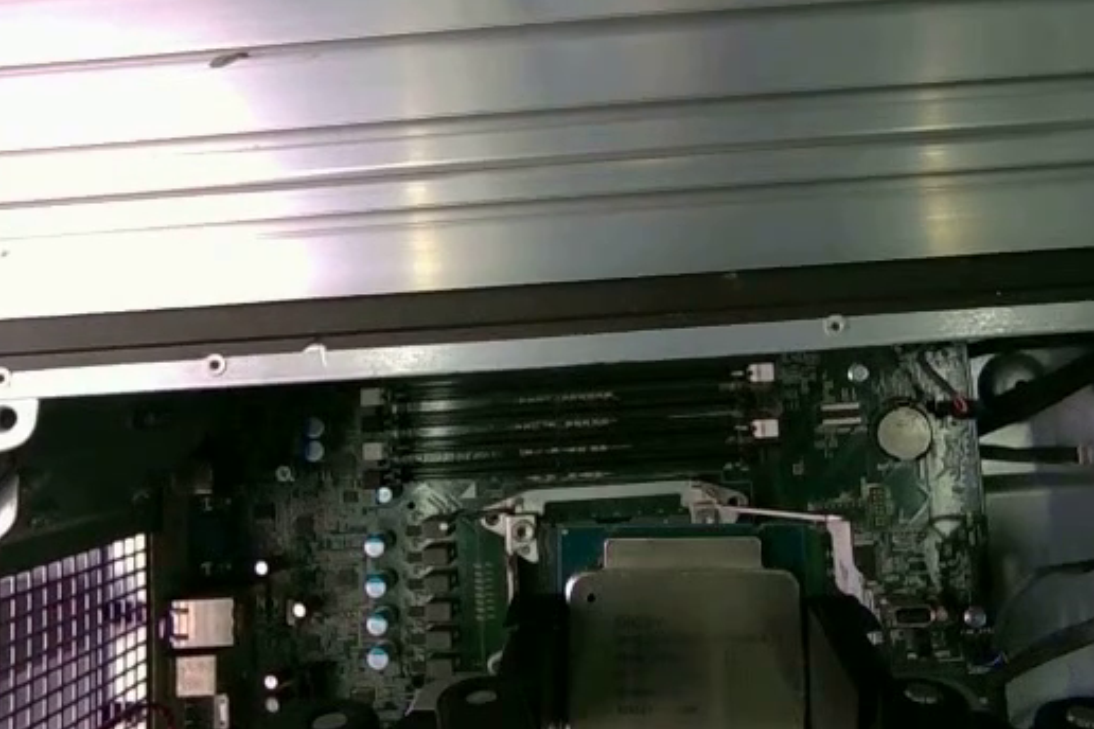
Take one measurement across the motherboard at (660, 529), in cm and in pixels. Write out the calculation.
True size ≈ 30.6 cm
Endpoints: (188, 564), (983, 506)
Size in pixels = √((983 - 188)² + (564 - 506)²) = 797 px
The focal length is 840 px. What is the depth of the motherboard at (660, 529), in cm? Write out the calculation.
Depth = focal length · true size / size in pixels = 840 · 30.6 / 797 = 32.3 cm
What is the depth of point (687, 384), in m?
0.328
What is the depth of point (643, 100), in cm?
37.3
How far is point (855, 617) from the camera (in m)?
0.131
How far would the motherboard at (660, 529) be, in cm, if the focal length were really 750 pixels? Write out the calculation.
Depth = focal length · true size / size in pixels = 750 · 30.6 / 797 = 28.8 cm
